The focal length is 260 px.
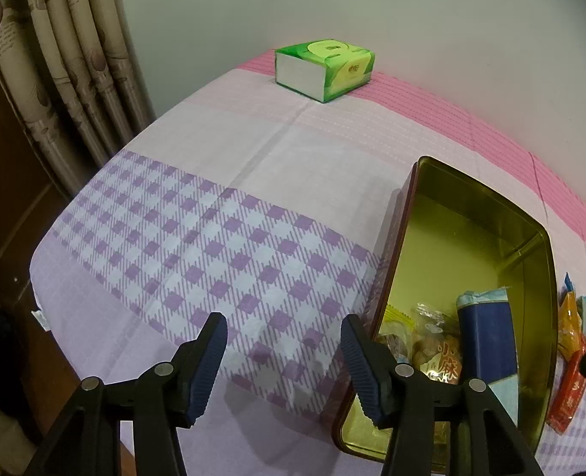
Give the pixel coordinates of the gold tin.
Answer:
[538, 260]

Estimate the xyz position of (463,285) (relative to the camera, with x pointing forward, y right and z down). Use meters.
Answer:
(0.196, 0.153, 0.041)

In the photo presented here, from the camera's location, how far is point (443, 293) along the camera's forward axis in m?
0.191

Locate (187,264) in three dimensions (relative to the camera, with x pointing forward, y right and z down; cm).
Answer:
(19.3, -8.3, 2.0)

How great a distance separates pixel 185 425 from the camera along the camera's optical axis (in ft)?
0.193

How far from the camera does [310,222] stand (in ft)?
0.713

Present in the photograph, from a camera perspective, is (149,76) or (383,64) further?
(149,76)

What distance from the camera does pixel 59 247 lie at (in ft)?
0.632

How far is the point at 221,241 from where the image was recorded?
0.674 feet

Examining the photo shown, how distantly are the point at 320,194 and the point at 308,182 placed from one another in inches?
0.70

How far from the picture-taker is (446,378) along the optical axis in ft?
0.442

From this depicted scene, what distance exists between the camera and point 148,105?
0.764 m

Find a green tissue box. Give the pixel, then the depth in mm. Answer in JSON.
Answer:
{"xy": [324, 68], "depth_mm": 285}

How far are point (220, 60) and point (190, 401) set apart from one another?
69.8 cm

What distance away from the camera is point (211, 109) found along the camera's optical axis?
0.310m

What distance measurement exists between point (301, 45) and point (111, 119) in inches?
28.11

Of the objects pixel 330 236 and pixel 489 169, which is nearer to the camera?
pixel 330 236

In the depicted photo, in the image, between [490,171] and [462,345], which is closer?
[462,345]

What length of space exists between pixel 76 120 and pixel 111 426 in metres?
0.861

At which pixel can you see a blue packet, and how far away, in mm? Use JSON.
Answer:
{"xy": [488, 345], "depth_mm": 132}

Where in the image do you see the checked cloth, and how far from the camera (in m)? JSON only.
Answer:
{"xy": [196, 251], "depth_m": 0.200}
